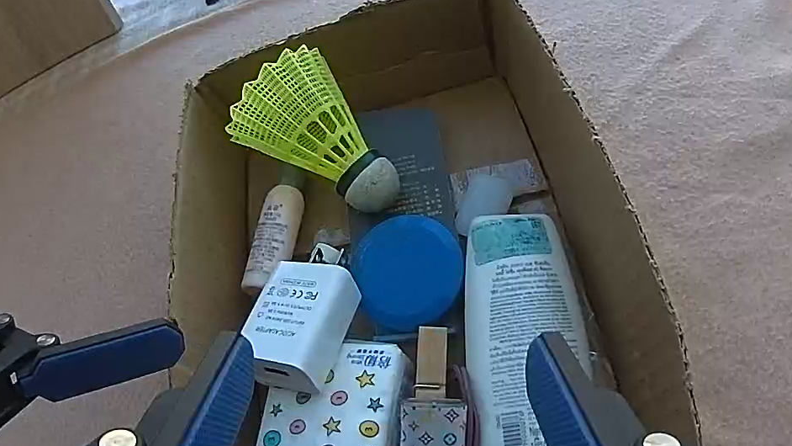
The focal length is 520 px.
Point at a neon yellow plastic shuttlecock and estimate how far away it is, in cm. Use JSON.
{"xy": [293, 114], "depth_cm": 22.5}
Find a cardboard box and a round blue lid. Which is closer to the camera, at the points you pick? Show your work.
Cardboard box: pixel (462, 53), depth ≈ 26.8 cm
Round blue lid: pixel (406, 266), depth ≈ 21.5 cm
Compare the depths: 21.5 < 26.8
Closer to the camera: round blue lid
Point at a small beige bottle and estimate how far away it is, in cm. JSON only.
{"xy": [280, 216], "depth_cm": 24.3}
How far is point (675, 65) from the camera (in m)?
0.259
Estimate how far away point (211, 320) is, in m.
0.213
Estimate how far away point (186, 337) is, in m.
0.191
